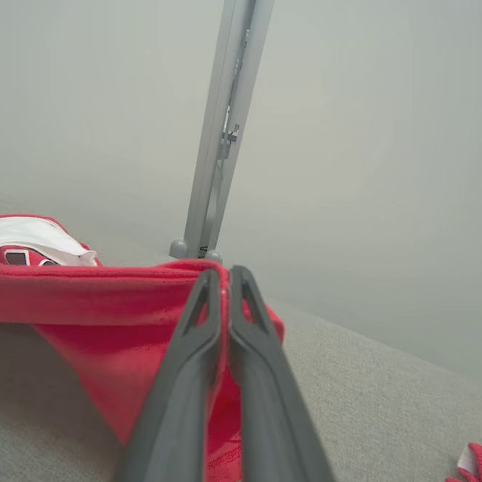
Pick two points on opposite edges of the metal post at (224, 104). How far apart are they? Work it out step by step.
Actual size ~ 7.3 cm
Endpoints: (207, 101), (248, 110)
Size in pixels = sqrt((248 - 207)**2 + (110 - 101)**2) = 42 px
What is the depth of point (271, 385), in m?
0.066
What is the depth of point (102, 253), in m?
0.427
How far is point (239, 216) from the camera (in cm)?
69.8
